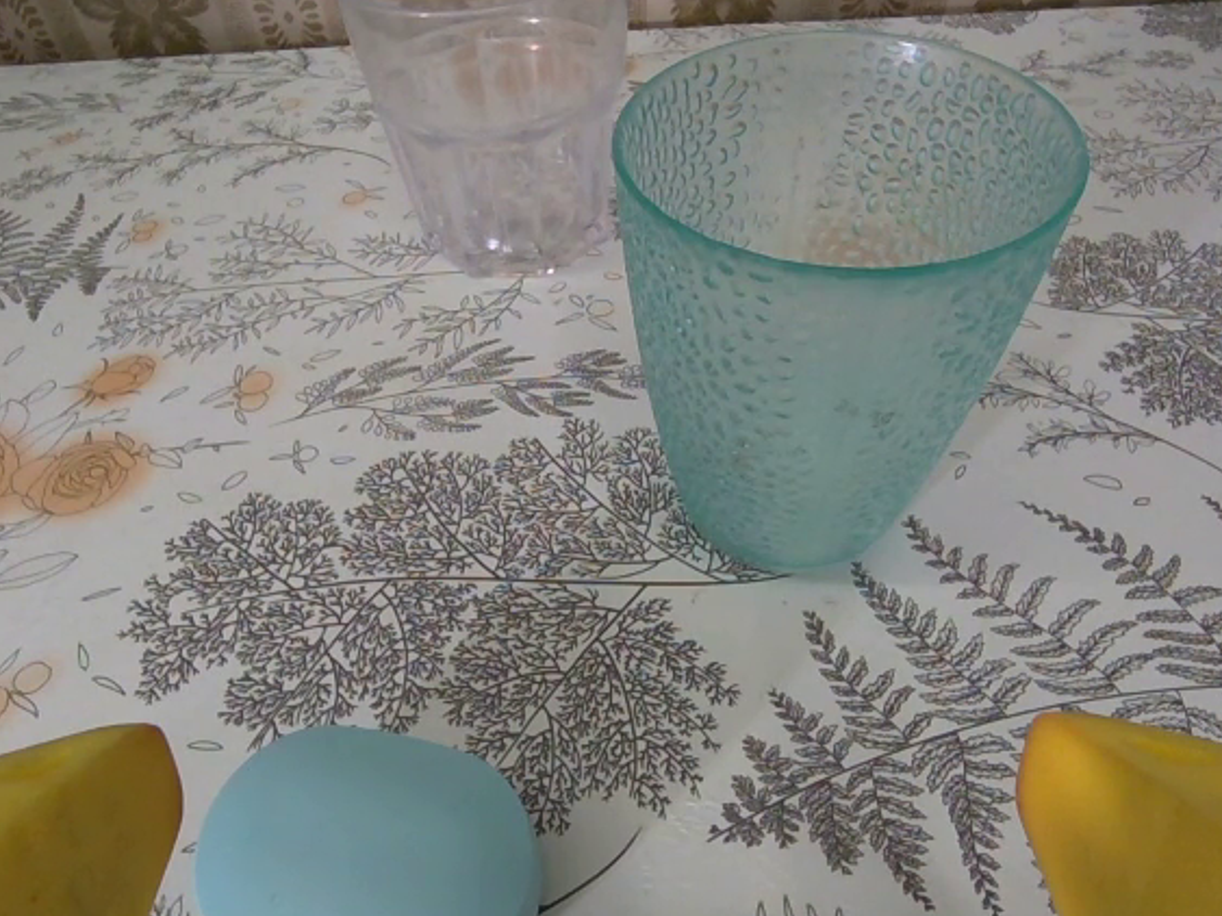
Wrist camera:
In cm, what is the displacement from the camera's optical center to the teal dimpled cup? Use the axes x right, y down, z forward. (3.6, -2.0, 12.0)
